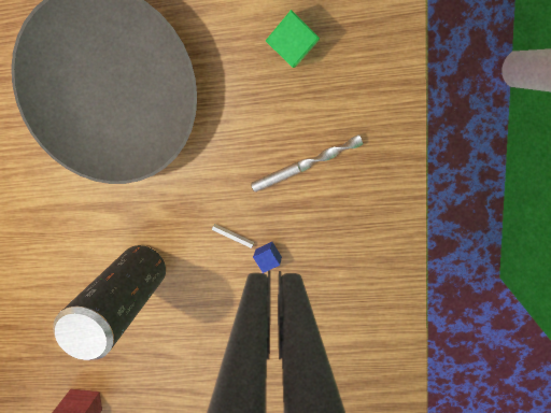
Taking the block seen at 292,39 as the reference, how far behind it is the bowl seen at 104,87 in depth?
=> About 60 millimeters further away.
I want to know how far the can seen at 109,303 is from the camera.
=> The depth is 366 millimeters.
Taking depth into account, what's the distance between the bowl seen at 104,87 and the spot at 467,42?
=> ~807 millimeters
Estimate depth: the spot at 370,88.
=> Somewhere near 394 millimeters.
Can you estimate how far the spot at 370,88 is from the can seen at 109,303?
=> 302 millimeters
Tell me the depth offset from the spot at 219,232 to the spot at 467,42.
=> Depth difference is 472 millimeters.
